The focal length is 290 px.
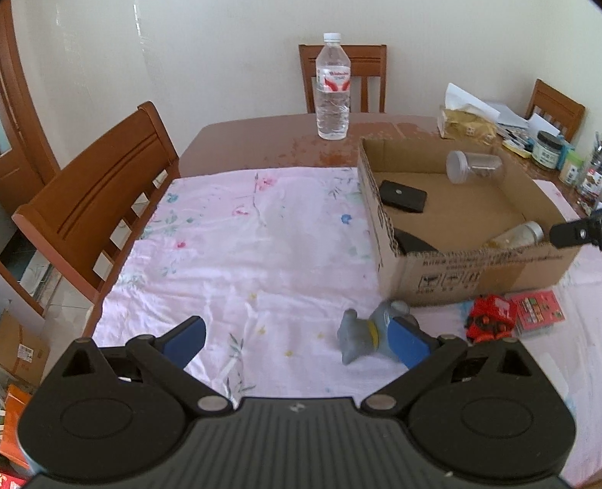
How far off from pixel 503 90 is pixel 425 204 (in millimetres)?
1409

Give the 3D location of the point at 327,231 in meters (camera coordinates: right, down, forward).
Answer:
(0.033, -0.017, 0.354)

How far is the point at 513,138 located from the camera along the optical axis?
0.551m

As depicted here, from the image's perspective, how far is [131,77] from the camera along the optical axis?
1.064 m

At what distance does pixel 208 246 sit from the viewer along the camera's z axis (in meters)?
0.346

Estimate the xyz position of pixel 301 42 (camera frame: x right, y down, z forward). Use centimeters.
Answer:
(0.3, -89.0, 102.9)

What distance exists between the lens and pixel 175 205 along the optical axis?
16.46 inches

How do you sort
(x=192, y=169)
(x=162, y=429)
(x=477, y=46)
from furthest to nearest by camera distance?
1. (x=477, y=46)
2. (x=192, y=169)
3. (x=162, y=429)

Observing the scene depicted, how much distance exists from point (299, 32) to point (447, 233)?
1.150m

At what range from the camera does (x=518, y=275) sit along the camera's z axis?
235 millimetres

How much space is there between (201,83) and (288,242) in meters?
1.196

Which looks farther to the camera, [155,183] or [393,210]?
[155,183]

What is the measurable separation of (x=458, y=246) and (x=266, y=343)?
0.794ft

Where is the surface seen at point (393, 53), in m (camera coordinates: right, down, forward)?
(0.425, -0.876, 1.048)

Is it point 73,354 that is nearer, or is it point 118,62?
point 73,354

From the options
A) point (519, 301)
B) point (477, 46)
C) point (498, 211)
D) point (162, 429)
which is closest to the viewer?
point (162, 429)

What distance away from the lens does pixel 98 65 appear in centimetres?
97.7

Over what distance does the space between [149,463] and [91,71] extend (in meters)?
1.726

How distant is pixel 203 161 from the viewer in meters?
0.529

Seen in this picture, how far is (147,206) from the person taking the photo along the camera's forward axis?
1.408 feet

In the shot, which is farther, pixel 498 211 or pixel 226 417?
pixel 498 211

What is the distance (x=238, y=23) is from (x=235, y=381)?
1.329 m

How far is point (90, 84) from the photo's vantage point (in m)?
1.038
